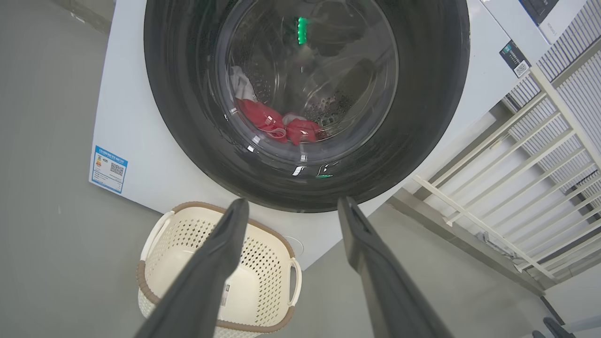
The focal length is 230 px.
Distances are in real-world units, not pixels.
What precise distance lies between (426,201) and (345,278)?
46.04 inches

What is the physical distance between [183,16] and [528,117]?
71.65 inches

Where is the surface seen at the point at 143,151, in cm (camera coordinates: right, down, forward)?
(-31.1, -5.8, 44.6)

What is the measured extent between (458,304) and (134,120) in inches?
62.73

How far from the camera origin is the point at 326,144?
48.7cm

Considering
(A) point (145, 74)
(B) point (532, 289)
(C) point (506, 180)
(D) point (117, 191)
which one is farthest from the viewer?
(B) point (532, 289)

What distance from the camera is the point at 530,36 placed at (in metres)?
0.32

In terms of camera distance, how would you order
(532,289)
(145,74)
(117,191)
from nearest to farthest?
(145,74)
(117,191)
(532,289)

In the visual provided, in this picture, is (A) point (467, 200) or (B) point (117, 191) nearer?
(B) point (117, 191)

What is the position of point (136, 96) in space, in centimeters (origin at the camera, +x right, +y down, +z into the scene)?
(-28.1, -14.4, 38.4)

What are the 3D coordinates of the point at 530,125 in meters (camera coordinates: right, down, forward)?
(1.386, -0.340, 1.328)

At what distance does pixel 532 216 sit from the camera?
1698 millimetres

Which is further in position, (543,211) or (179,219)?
(543,211)

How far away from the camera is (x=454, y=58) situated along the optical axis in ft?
1.06

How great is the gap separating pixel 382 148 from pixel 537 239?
2350 millimetres

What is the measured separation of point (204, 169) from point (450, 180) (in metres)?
1.71

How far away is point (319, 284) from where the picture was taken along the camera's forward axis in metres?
0.75

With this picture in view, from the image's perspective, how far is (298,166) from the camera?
48.5 centimetres

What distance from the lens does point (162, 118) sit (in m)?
0.38

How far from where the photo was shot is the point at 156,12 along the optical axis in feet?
0.96

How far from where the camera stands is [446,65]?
33.4cm

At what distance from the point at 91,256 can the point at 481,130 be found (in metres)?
1.84

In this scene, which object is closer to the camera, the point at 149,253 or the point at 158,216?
the point at 149,253
